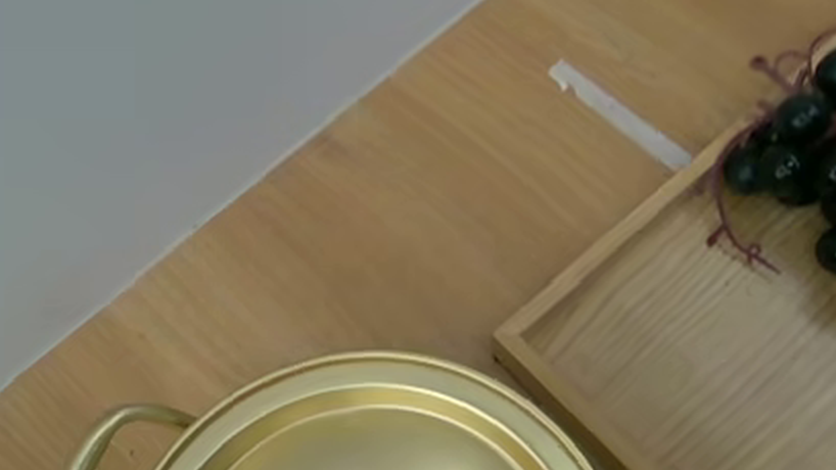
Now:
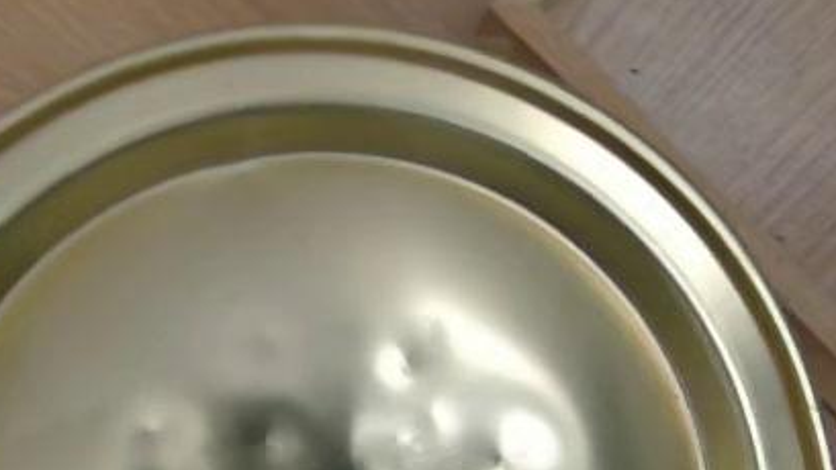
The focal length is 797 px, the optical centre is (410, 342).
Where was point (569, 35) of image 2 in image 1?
[543, 352]
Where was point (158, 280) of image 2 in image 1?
[299, 465]
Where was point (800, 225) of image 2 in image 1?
[693, 464]
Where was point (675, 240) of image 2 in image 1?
[550, 455]
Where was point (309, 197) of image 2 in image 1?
[372, 428]
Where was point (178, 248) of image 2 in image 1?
[310, 450]
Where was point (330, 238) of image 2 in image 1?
[380, 448]
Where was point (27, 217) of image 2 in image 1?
[246, 432]
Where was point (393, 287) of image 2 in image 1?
out of view
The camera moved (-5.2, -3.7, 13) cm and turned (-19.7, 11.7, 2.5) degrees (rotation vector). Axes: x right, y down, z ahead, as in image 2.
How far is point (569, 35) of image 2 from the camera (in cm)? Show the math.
Match in image 1: (543, 352)
Lens distortion: small
Without the rotation = (543, 352) rotated by (19.7, -11.7, -2.5) degrees = (374, 66)
Disparity in x = 374 - 569 = -195 px
Pixels from centre = 374 - 410 = -36 px
Depth = (focal length * move right - pixels from centre * move ahead) / disparity = (797 * (-5.2) - (-36) * 13) / (-195) = (-4144.4 - (-468)) / (-195) = -3676.4 / (-195) = 18.9 cm
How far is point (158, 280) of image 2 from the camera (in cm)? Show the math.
Match in image 1: (299, 465)
Lens distortion: small
Without the rotation = (299, 465) rotated by (19.7, -11.7, -2.5) degrees = (123, 195)
Disparity in y = 195 - 280 = -85 px
Pixels from centre = 195 - 342 = -147 px
Depth = (focal length * move down - pixels from centre * move ahead) / disparity = (797 * (-3.7) - (-147) * 13) / (-85) = (-2948.9 - (-1911)) / (-85) = -1037.9 / (-85) = 12.2 cm
